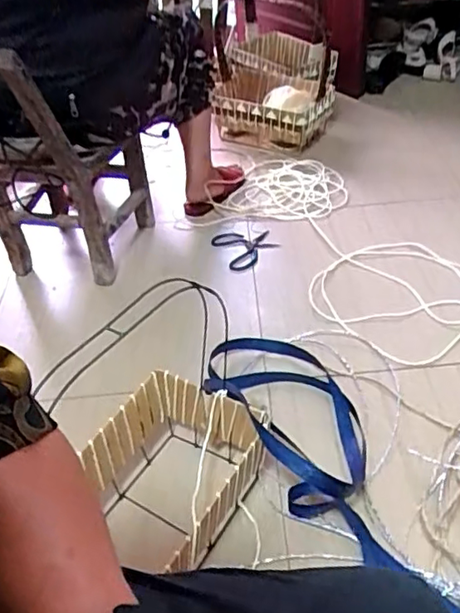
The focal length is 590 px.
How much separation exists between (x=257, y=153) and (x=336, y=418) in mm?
1093

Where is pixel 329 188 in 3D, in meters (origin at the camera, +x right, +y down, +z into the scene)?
(0.269, -0.319, 1.604)

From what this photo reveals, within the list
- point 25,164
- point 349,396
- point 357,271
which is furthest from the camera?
point 357,271

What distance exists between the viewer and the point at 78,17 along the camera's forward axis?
1212mm

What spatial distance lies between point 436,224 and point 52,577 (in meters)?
1.44

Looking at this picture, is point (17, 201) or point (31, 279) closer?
point (17, 201)

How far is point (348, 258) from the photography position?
1.40 meters

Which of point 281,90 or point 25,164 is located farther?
point 281,90

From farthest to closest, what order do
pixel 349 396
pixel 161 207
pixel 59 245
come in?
pixel 161 207, pixel 59 245, pixel 349 396

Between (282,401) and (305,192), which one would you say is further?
(305,192)

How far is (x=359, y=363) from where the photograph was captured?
1165 millimetres

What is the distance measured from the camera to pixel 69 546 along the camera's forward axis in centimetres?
26.5

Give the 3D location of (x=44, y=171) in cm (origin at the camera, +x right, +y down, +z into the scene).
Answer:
(-38.0, -27.7, 123.2)

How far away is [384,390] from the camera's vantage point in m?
1.11

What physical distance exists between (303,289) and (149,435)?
526 mm

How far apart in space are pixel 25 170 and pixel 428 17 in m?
1.56

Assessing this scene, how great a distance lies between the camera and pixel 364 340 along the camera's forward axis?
1.20 m

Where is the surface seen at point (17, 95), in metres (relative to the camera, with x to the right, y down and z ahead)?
(-0.386, -0.382, 1.096)

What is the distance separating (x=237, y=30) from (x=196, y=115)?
987mm

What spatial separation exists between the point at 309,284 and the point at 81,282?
1.887 feet

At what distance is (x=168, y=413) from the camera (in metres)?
1.05

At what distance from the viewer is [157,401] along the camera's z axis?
40.25 inches

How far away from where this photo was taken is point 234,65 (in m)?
2.11
